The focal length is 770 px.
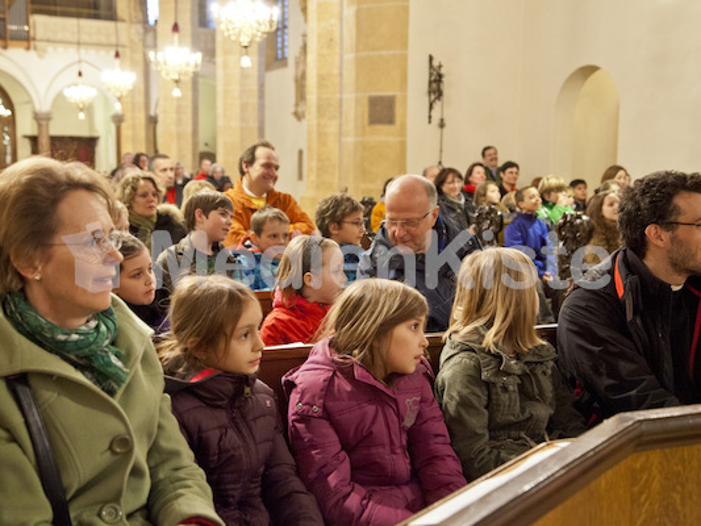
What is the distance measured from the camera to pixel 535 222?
271 inches

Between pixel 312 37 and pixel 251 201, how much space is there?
6530mm

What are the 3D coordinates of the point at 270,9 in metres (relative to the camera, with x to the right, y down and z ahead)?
(-1.30, -4.09, 12.45)

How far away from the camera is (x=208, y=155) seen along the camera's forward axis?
935 inches

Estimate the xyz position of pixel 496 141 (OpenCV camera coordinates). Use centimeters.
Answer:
(215, -179, 1140)

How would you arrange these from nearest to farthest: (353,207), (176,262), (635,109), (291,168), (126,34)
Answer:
1. (176,262)
2. (353,207)
3. (635,109)
4. (291,168)
5. (126,34)

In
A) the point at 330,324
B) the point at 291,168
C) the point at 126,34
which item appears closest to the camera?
the point at 330,324

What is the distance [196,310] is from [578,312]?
1.47 metres

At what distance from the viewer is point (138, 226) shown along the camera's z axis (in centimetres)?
539

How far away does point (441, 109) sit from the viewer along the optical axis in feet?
35.9

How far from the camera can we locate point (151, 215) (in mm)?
5403

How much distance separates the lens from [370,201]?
8.54 meters

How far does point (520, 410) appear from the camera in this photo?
273 cm

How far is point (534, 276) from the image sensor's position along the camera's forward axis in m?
2.92

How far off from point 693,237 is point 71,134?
2638cm

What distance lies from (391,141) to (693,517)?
29.8 feet

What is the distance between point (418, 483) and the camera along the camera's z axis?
2626 mm

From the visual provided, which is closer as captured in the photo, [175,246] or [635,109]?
[175,246]

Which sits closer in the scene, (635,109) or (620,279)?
(620,279)

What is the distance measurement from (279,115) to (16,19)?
470 inches

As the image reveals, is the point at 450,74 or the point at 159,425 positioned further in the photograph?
the point at 450,74

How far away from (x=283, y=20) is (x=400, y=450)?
17.3m

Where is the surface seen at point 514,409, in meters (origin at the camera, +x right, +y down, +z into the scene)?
(0.57, 0.51, 2.71)
